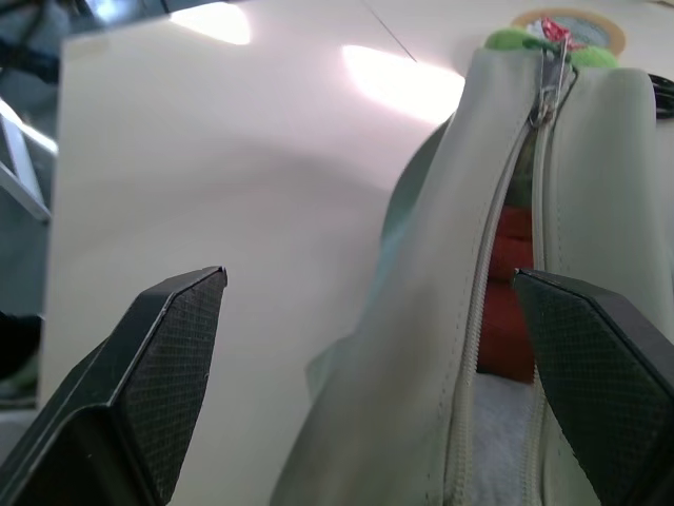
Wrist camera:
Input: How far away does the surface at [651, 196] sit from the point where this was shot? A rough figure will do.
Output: That's 12 cm.
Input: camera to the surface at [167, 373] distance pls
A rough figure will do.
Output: Looks like 7 cm.
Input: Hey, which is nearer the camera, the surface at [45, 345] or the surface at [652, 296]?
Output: Closer: the surface at [652, 296]
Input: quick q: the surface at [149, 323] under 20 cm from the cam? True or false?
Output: true
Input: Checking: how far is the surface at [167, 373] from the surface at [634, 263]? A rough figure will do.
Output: Around 12 cm, point to point.
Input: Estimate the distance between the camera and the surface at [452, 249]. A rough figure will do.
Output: It's about 12 cm away.
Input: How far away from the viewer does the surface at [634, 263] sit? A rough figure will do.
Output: That's 12 cm.
